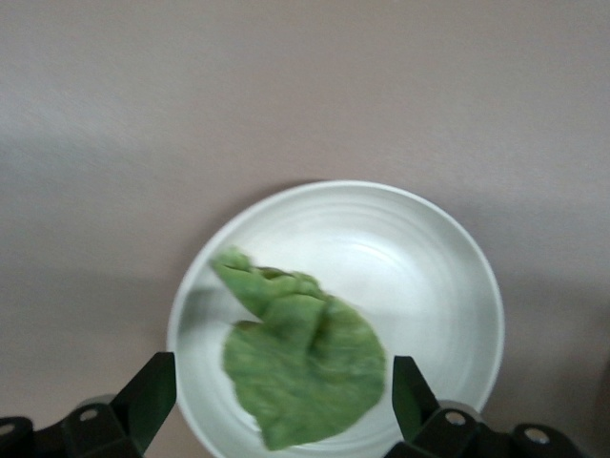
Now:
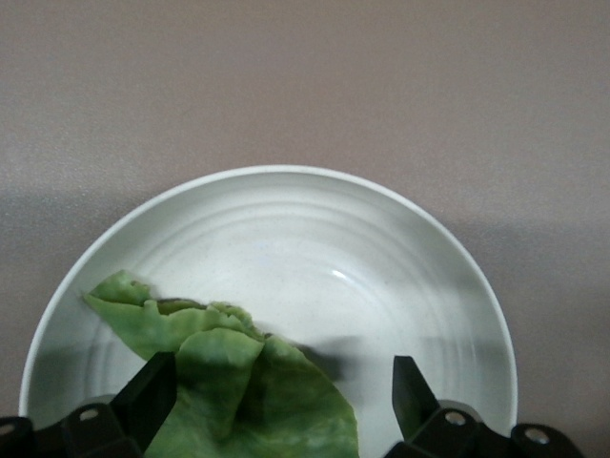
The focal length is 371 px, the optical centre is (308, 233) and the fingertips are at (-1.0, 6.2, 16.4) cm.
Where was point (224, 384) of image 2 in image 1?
[298, 331]
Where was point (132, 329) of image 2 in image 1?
[242, 287]
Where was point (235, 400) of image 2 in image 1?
[305, 340]
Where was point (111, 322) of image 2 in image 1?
[228, 281]
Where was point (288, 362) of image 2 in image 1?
[342, 316]
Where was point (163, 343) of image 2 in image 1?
[261, 297]
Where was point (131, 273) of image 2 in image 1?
[240, 248]
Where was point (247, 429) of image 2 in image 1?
[313, 360]
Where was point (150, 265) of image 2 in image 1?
[251, 242]
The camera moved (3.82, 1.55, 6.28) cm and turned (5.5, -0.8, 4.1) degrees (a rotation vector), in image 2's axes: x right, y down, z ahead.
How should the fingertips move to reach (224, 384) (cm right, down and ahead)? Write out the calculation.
In image 1: (298, 331)
Lens distortion: small
Corrected for the turn = (298, 331) rotated by (-5.5, 0.8, -4.1) degrees = (312, 370)
Parallax in x = 312 - 224 = 88 px
Pixels from centre = 312 - 308 = 4 px
Depth = (focal length * move right - pixels from centre * move ahead) / parallax = (371 * 3.82 - 4 * 6.28) / 88 = (1417.22 - 25.12) / 88 = 1392.1 / 88 = 15.8 cm
Right of the camera = (x - centre x) * depth / focal length = (224 - 308) * 15.8 / 371 = -3.6 cm
Down from the camera = (y - centre y) * depth / focal length = (384 - 233) * 15.8 / 371 = 6.4 cm
From the fingertips = (right, down, depth) - fingertips = (-3.6, 6.4, 15.8) - (-1.0, 6.2, 16.4) = (-2.6, 0.2, -0.6) cm
Between the fingers? maybe
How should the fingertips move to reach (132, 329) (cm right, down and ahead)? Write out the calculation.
In image 1: (242, 287)
Lens distortion: small
Corrected for the turn = (242, 287) rotated by (-5.5, 0.8, -4.1) degrees = (251, 328)
Parallax in x = 251 - 132 = 119 px
Pixels from centre = 251 - 308 = -57 px
Depth = (focal length * move right - pixels from centre * move ahead) / parallax = (371 * 3.82 - (-57) * 6.28) / 119 = (1417.22 - (-357.96)) / 119 = 1775.18 / 119 = 14.9 cm
Right of the camera = (x - centre x) * depth / focal length = (132 - 308) * 14.9 / 371 = -7.1 cm
Down from the camera = (y - centre y) * depth / focal length = (329 - 233) * 14.9 / 371 = 3.9 cm
From the fingertips = (right, down, depth) - fingertips = (-7.1, 3.9, 14.9) - (-1.0, 6.2, 16.4) = (-6.1, -2.3, -1.5) cm
Between the fingers? no
